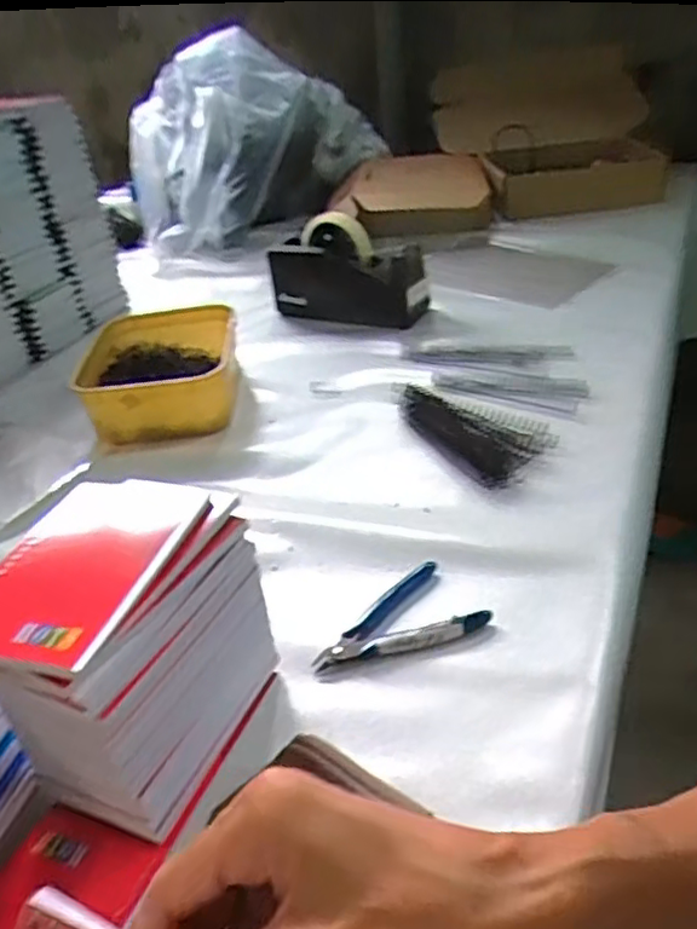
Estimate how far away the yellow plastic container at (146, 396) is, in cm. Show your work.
Endpoints: (74, 376), (239, 376)
True span ~ 18.2 cm
Span in pixels = 239 - 74 = 165 px
Focal length ~ 740 px
Depth = focal length * true span / span in pixels = 740 * 18.2 / 165 = 81.6 cm
